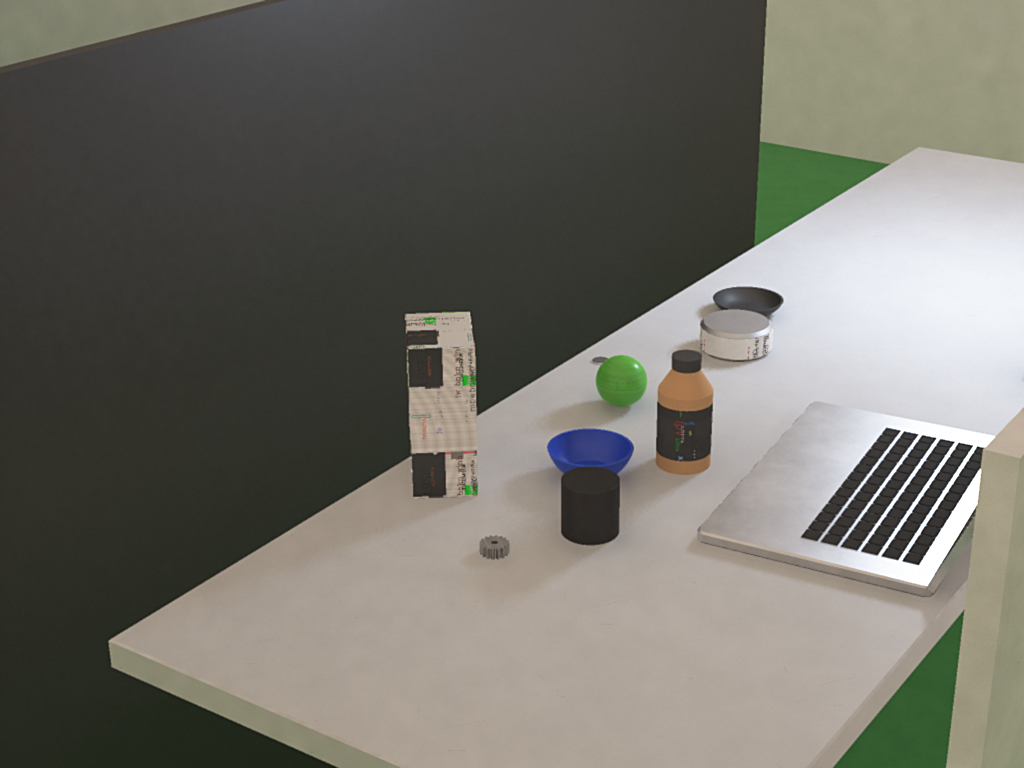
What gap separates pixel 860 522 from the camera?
158.4 cm

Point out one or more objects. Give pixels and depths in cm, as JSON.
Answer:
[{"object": "bottle", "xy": [684, 416], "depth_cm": 167.8}, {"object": "laptop", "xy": [858, 499], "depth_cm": 162.7}]

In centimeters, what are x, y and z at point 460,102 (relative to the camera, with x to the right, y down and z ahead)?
(-6.6, -36.3, 218.3)

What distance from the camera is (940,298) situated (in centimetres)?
214.5

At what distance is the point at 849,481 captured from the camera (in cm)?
166.0

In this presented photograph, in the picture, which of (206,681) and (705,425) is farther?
(705,425)

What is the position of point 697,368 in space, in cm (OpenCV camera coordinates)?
(18.4, -1.5, 167.5)

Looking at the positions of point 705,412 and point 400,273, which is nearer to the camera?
point 705,412

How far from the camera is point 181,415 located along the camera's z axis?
6.165 ft

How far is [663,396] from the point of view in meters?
1.683

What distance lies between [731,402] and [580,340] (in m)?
0.736

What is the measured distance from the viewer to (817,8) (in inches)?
189.39

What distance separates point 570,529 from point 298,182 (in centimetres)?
60.7

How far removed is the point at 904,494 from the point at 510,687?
486 millimetres

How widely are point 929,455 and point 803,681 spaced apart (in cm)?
42.4

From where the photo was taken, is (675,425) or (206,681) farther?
(675,425)

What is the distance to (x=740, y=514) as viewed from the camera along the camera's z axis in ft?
5.258

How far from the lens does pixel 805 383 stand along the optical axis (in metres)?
1.908
